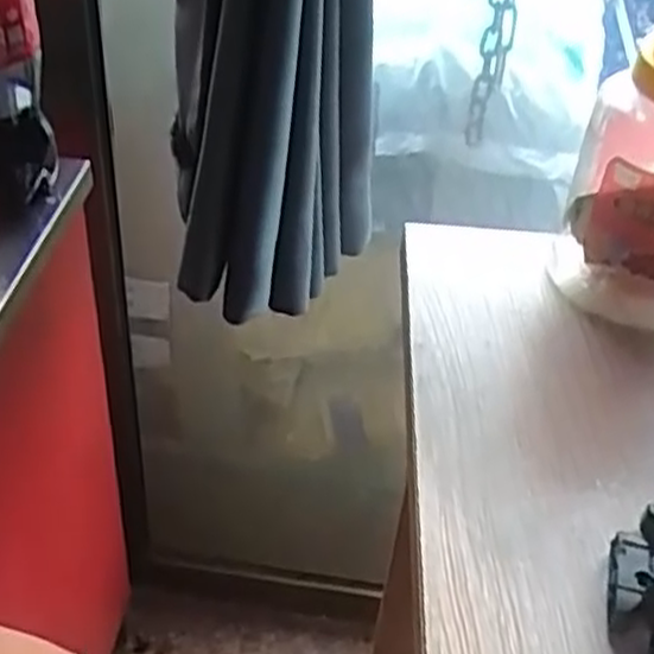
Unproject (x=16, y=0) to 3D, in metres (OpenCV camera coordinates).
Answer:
(-0.186, -0.196, 0.554)

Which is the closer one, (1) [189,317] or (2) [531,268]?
(2) [531,268]

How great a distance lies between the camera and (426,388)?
51.9 cm

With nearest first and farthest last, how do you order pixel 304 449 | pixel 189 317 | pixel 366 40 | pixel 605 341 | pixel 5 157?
pixel 605 341, pixel 5 157, pixel 366 40, pixel 189 317, pixel 304 449

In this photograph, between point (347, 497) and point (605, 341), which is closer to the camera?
point (605, 341)

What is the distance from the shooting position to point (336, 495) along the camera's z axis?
1.432 m

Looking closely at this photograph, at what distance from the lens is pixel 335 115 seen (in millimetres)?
743

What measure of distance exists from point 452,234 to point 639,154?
13.0 cm

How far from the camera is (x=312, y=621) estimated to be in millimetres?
1225

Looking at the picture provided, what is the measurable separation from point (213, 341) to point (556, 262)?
0.713 metres

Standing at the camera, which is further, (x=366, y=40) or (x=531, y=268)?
(x=366, y=40)

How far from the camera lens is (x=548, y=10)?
3.390 ft

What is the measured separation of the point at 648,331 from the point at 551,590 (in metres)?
0.222

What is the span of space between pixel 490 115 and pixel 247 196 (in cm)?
40.7

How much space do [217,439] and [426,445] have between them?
36.45 inches

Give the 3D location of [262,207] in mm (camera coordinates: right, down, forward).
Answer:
(-54, -102, 780)

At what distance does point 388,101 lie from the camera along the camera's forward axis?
1143 mm

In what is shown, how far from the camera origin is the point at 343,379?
1.336 m

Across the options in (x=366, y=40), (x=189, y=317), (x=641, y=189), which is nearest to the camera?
(x=641, y=189)

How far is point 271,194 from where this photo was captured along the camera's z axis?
77.3 cm

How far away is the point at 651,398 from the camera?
1.746 feet

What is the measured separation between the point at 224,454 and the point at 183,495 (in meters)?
0.100

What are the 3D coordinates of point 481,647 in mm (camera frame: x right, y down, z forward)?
(67, 139, 396)
